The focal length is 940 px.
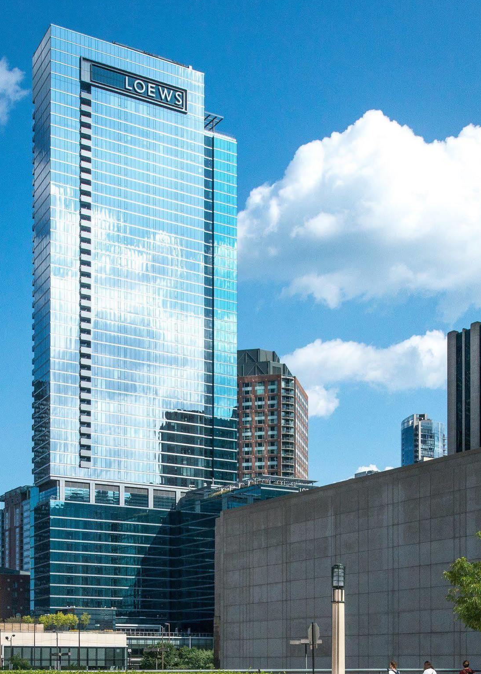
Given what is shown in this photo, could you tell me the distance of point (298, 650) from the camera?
75772 millimetres

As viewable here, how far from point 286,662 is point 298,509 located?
12556 millimetres

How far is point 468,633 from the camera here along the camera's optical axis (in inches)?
2331

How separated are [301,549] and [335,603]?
4112 cm

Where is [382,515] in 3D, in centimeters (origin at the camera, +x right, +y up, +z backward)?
(1017, -1285, -6773)

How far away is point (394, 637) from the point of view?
65.6m

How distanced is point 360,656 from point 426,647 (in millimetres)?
7613

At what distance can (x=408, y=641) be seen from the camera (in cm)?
6425

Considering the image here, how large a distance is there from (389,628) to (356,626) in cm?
377

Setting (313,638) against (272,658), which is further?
(272,658)

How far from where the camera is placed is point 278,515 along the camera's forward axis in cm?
7947

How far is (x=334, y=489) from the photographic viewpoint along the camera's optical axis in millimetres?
72949

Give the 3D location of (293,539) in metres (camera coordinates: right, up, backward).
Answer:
(4.33, -16.60, -77.08)

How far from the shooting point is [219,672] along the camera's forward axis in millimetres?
24911

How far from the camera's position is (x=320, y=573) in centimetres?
7315

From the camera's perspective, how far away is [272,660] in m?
78.7

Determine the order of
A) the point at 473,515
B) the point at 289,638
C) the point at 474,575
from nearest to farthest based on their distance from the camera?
1. the point at 474,575
2. the point at 473,515
3. the point at 289,638

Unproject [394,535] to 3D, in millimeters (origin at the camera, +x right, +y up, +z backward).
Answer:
(10830, -13953, -66346)

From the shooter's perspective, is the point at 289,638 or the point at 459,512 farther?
the point at 289,638

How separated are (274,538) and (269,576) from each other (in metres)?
3.21

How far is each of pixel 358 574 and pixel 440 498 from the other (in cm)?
1024

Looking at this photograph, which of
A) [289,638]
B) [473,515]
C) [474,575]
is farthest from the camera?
[289,638]

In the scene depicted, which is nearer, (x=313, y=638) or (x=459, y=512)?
(x=313, y=638)
